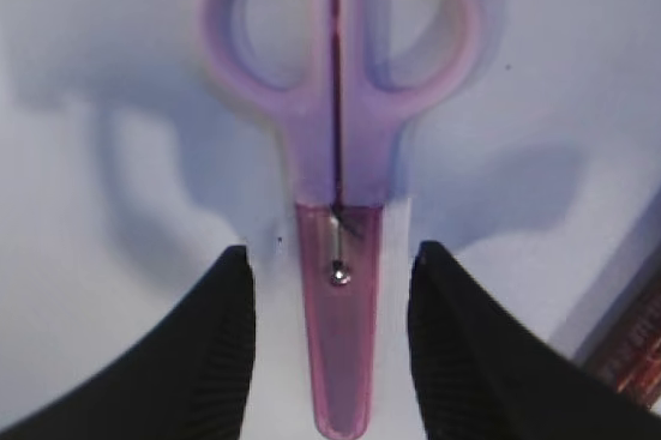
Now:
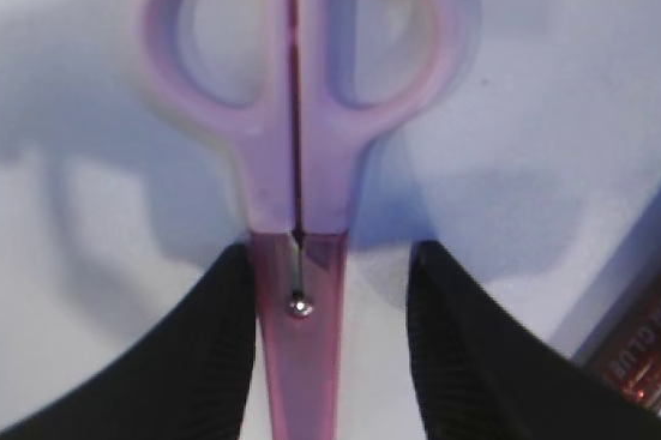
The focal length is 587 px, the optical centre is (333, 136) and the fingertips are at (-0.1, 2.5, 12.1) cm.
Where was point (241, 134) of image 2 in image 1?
[287, 115]
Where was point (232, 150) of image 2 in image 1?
[278, 129]
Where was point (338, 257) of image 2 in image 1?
[374, 230]
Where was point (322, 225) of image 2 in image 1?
[360, 199]
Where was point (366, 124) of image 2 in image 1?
[400, 106]
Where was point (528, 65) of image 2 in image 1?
[547, 51]
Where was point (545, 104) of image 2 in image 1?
[563, 88]
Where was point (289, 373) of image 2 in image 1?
[328, 338]
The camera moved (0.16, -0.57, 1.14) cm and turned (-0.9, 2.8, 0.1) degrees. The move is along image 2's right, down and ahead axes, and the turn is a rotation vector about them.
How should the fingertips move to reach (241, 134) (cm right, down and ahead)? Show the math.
Same point in image 1: (287, 115)
Lens distortion: small
Corrected for the turn = (287, 115) rotated by (0.9, -2.8, -0.1) degrees = (258, 106)
Parallax in y = 106 - 134 = -28 px
Pixels from centre = 106 - 136 = -30 px
Depth = (focal length · move down - pixels from centre · move ahead) / parallax = (587 · (-0.57) - (-30) · 1.14) / (-28) = (-334.59 - (-34.2)) / (-28) = -300.39 / (-28) = 10.7 cm
Right of the camera = (x - centre x) · depth / focal length = (241 - 333) · 10.7 / 587 = -1.7 cm
Down from the camera = (y - centre y) · depth / focal length = (134 - 136) · 10.7 / 587 = 0.0 cm
Offset = (right, down, depth) - fingertips = (-1.7, 0.0, 10.7) - (-0.1, 2.5, 12.1) = (-1.6, -2.5, -1.4) cm
Between the fingers? no
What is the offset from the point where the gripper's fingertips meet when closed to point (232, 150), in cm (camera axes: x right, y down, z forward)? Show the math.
Same point in image 1: (278, 129)
Lens distortion: small
Corrected for the turn = (278, 129) rotated by (0.9, -2.8, -0.1) degrees = (249, 120)
Parallax in y = 120 - 150 = -30 px
Pixels from centre = 120 - 136 = -16 px
Depth = (focal length · move down - pixels from centre · move ahead) / parallax = (587 · (-0.57) - (-16) · 1.14) / (-30) = (-334.59 - (-18.24)) / (-30) = -316.35 / (-30) = 10.5 cm
Right of the camera = (x - centre x) · depth / focal length = (232 - 333) · 10.5 / 587 = -1.8 cm
Down from the camera = (y - centre y) · depth / focal length = (150 - 136) · 10.5 / 587 = 0.3 cm
Offset = (right, down, depth) - fingertips = (-1.8, 0.3, 10.5) - (-0.1, 2.5, 12.1) = (-1.7, -2.2, -1.6) cm
Between the fingers? no
